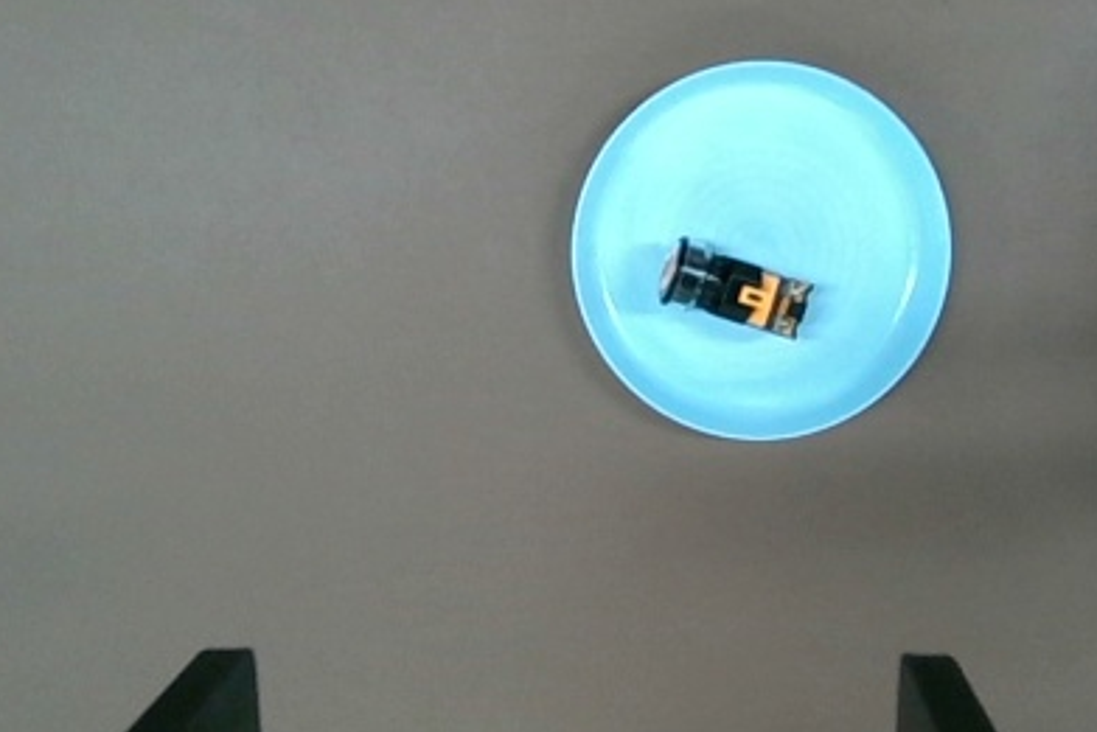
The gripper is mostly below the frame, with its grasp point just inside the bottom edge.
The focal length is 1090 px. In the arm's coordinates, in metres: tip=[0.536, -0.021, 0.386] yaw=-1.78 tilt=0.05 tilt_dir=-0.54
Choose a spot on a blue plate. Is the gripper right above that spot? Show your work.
Blue plate: pixel (764, 251)
Spot straight below the gripper: (614, 397)
Gap right in the picture ≈ 0.076 m
Gap up in the picture ≈ 0.073 m
Picture right, in the arm's axes = (cos(yaw), sin(yaw)) = (cos(-1.78), sin(-1.78)) = (-0.208, -0.978)
Picture up, in the arm's axes = (-sin(yaw), cos(yaw)) = (0.978, -0.208)
Move = gap right · picture right + gap up · picture up = 0.076 · (-0.208, -0.978) + 0.073 · (0.978, -0.208) = (0.056, -0.090) m
New position = tip + move = (0.536, -0.021) + (0.056, -0.090) = (0.592, -0.111) m
Length of the move = √(0.056² + (-0.090)²) = 0.106 m
Lined up (within 0.02 m)? 0.106 ≥ 0.02, so no
